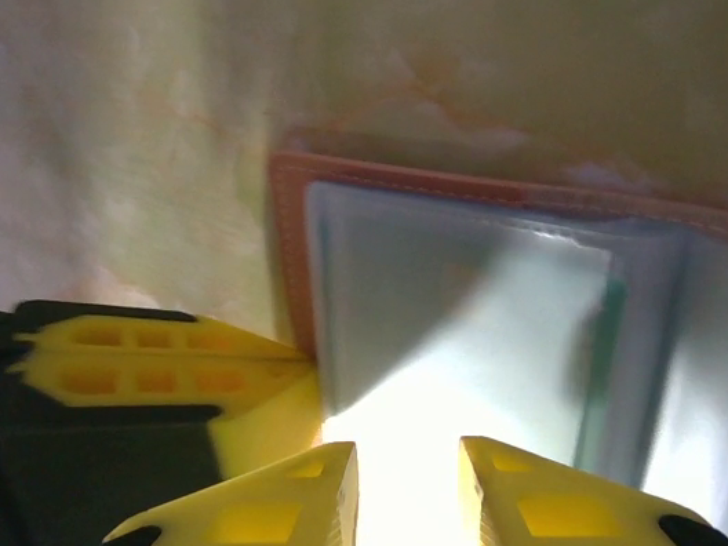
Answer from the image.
The range from the camera to the point at (162, 175) is 0.154m.
The range from the camera to the point at (142, 454) is 0.097m.
The range from the camera to the point at (517, 290) is 0.101m.
The range from the camera to the point at (168, 348) is 0.125m.
The range from the camera to the point at (481, 102) is 0.093m.
